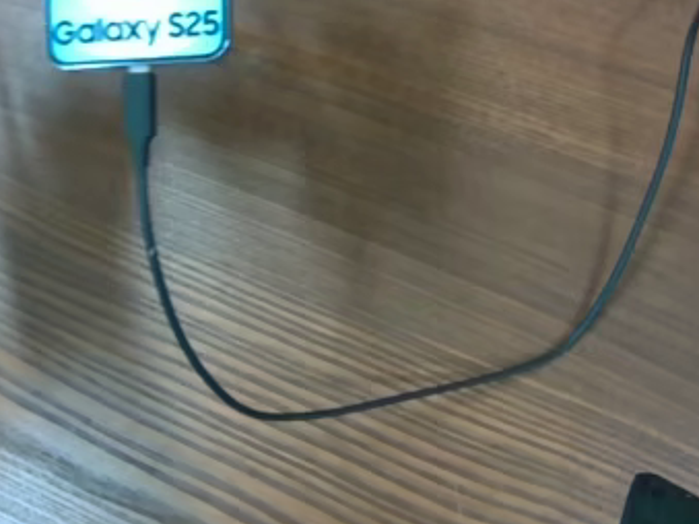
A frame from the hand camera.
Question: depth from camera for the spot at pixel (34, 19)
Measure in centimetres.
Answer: 40.7cm

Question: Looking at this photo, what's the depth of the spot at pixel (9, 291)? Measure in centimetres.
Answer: 38.1cm

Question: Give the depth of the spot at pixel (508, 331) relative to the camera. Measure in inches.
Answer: 13.9in

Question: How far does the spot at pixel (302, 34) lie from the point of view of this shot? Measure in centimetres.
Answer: 38.8cm

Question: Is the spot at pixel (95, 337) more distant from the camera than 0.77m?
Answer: No

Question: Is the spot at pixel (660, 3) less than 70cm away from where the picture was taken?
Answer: Yes

